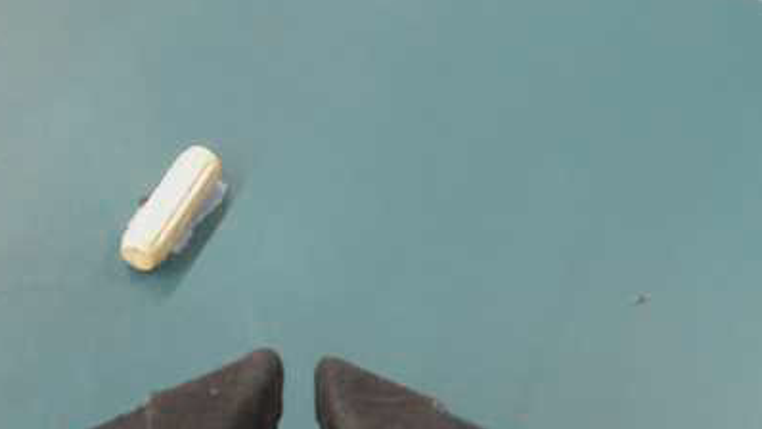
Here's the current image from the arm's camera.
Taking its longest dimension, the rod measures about 2.4 cm.
